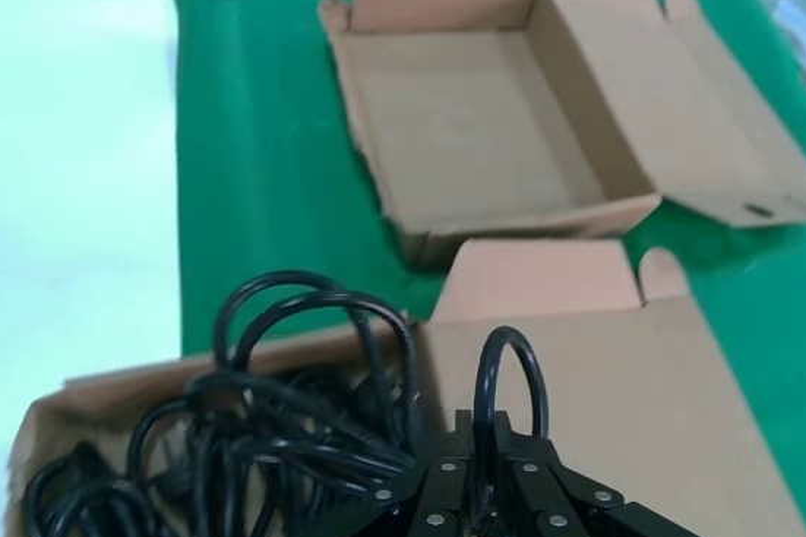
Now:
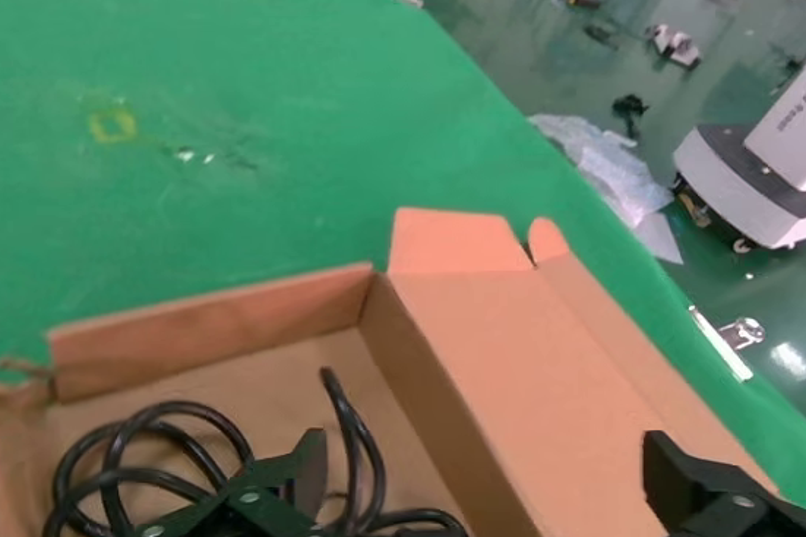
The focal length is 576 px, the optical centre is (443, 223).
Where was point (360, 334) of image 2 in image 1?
[525, 35]
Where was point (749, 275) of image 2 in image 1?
out of view
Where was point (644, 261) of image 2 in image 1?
[769, 31]
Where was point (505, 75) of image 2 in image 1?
out of view
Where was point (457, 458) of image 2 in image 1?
[578, 101]
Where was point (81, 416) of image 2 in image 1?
[361, 42]
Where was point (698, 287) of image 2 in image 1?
out of view
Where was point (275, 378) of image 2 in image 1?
[468, 47]
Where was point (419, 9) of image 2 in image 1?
out of view
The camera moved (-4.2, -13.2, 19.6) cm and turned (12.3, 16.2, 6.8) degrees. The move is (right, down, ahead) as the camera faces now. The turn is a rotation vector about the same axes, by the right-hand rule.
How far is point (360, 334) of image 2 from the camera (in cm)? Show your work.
Match in image 1: (525, 35)
Lens distortion: small
With the camera's turn undone = (525, 35) rotated by (-12.3, -16.2, -6.8) degrees = (346, 166)
Parallax in y = 166 - 334 = -168 px
Pixels from centre = 166 - 223 = -57 px
Depth = (focal length · move down - pixels from centre · move ahead) / parallax = (576 · (-13.2) - (-57) · 19.6) / (-168) = (-7603.2 - (-1117.2)) / (-168) = -6486 / (-168) = 38.6 cm
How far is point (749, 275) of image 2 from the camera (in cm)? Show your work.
Match in image 1: out of view, so can't triangulate
Estimated depth ≈ 203.0 cm
